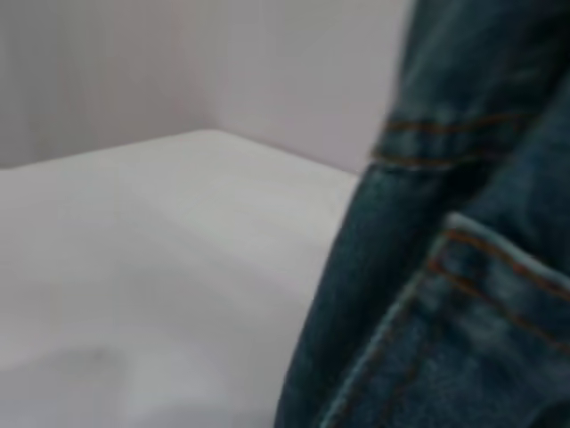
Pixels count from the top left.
Prompt: What's the range from the camera to the spot at pixel [374, 20]? (in inches) Tell me briefly.
Response: The depth is 18.2 inches.

Prompt: What's the range from the camera to the spot at pixel [222, 202]? (in inches) Tell me briefly.
Response: 19.5 inches or so.

Prompt: Determine whether the spot at pixel [232, 397] is positioned farther from the camera than the spot at pixel [274, 341].
Response: No

Prompt: The spot at pixel [86, 386] or the spot at pixel [234, 117], farther from camera? Tell me briefly.
Response: The spot at pixel [234, 117] is the farther one.

